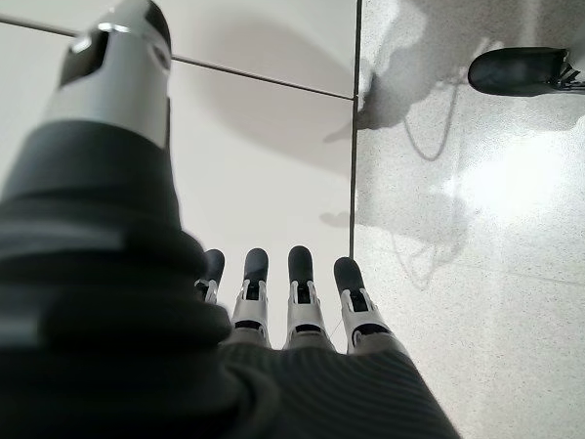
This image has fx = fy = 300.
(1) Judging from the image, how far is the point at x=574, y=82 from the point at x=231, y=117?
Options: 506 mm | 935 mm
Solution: 506 mm
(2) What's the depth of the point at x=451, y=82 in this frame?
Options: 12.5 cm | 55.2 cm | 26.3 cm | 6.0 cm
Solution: 55.2 cm
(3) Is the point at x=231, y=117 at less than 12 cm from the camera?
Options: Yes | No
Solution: No
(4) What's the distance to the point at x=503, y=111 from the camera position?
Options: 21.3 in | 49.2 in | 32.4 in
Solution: 21.3 in
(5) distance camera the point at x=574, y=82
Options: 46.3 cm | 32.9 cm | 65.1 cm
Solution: 46.3 cm
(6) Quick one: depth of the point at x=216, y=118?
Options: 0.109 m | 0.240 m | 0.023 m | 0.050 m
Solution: 0.240 m
